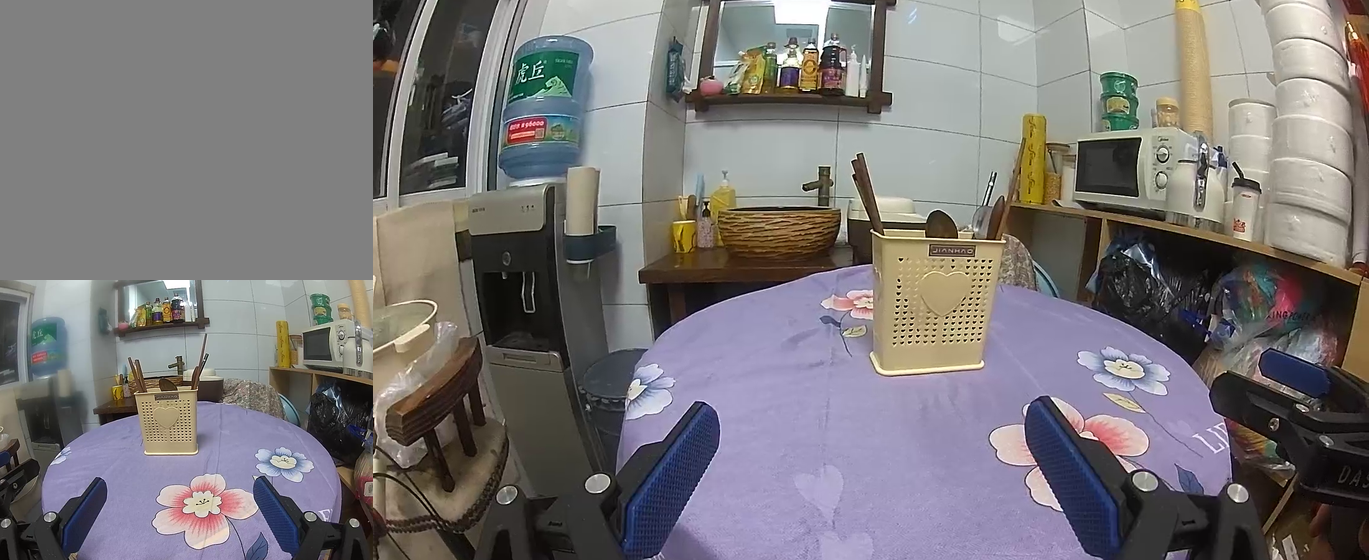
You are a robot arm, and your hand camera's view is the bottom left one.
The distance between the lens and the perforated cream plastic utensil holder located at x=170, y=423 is 41 cm.
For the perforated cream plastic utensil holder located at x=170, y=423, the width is 13 cm.
